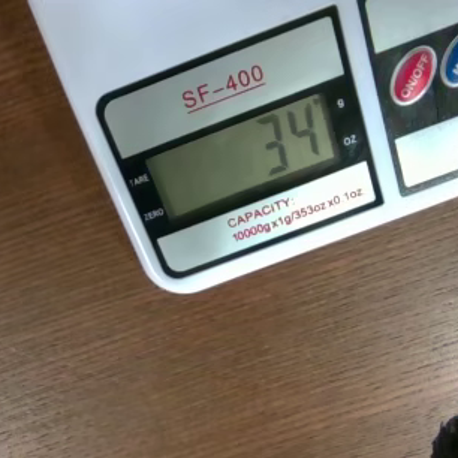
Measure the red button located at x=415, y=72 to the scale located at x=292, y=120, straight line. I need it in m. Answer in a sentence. From the red button located at x=415, y=72 to the scale located at x=292, y=120 it is 0.036 meters.
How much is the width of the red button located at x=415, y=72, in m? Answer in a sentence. Edge to edge, the red button located at x=415, y=72 spans 0.011 meters.
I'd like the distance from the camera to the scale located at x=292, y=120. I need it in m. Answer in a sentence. The distance between the lens and the scale located at x=292, y=120 is 0.136 meters.
